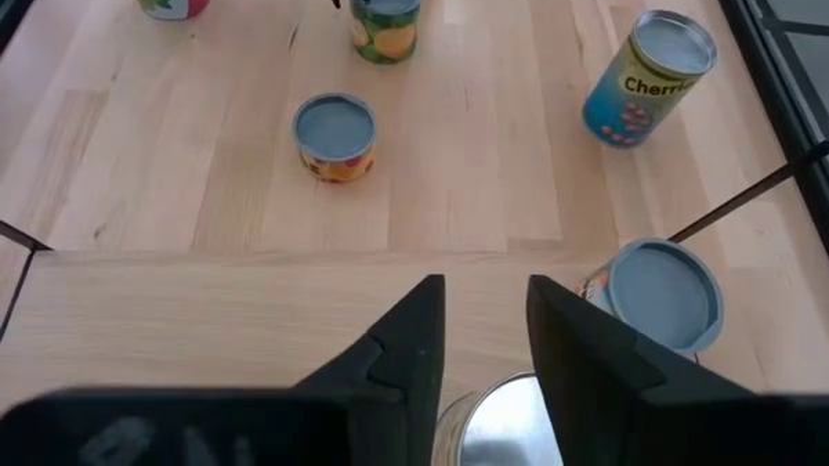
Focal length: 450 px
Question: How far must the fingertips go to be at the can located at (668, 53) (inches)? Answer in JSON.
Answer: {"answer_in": 12.3}

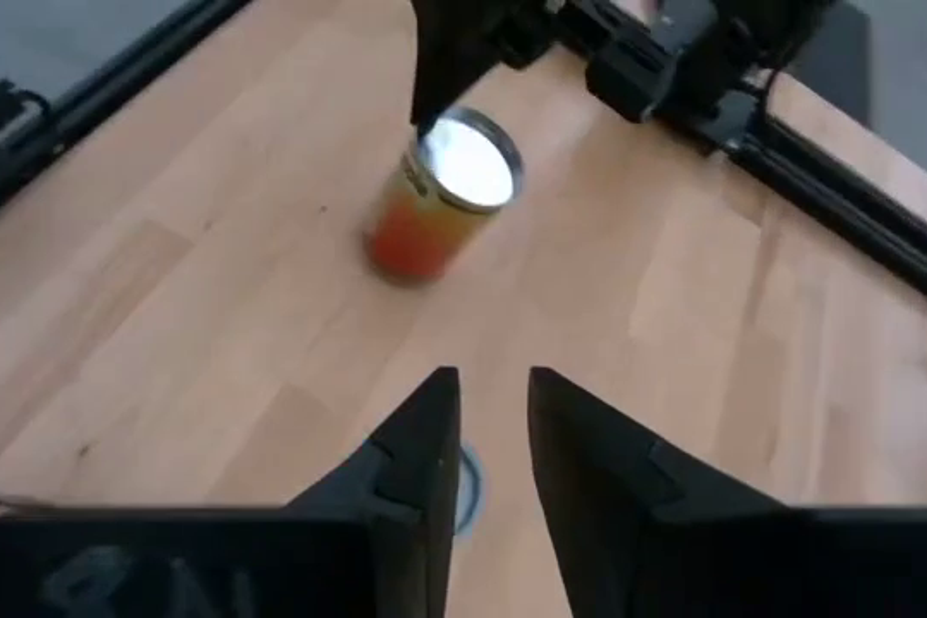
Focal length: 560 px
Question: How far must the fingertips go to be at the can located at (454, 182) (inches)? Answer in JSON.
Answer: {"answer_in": 8.2}

